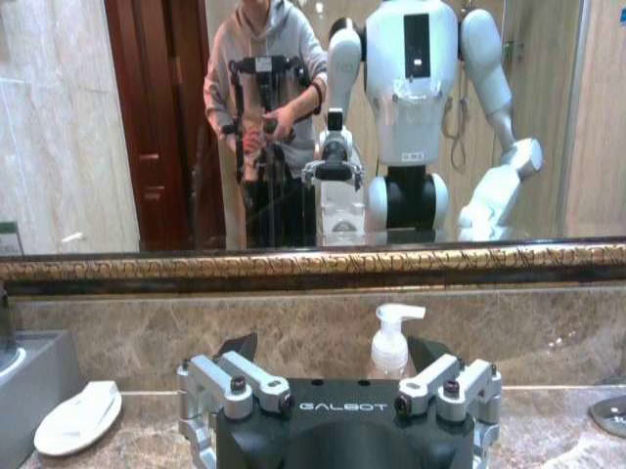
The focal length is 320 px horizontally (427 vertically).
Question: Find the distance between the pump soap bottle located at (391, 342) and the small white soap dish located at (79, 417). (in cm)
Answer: 42.4

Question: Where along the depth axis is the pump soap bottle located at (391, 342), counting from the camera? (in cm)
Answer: 34.7

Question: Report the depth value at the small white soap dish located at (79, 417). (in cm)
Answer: 43.3

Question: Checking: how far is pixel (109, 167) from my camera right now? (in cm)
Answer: 91.1

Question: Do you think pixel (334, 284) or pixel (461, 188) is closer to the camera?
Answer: pixel (334, 284)

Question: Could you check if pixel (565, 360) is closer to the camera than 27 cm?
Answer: No.

